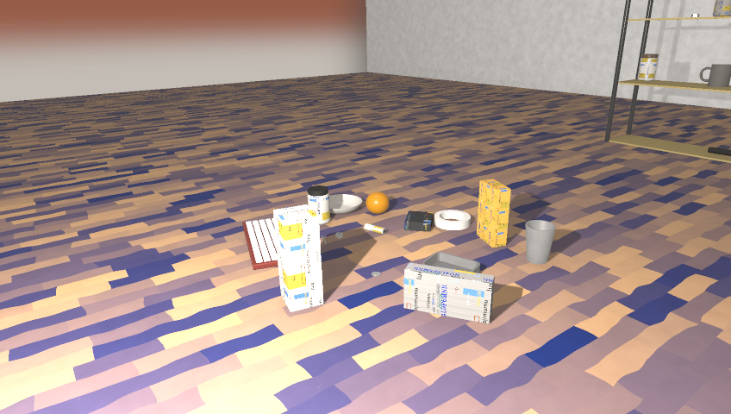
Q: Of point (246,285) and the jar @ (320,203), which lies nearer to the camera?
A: point (246,285)
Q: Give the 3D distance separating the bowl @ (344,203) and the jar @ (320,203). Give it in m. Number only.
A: 0.19
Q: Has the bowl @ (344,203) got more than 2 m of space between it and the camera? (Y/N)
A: N.
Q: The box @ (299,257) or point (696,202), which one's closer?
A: box @ (299,257)
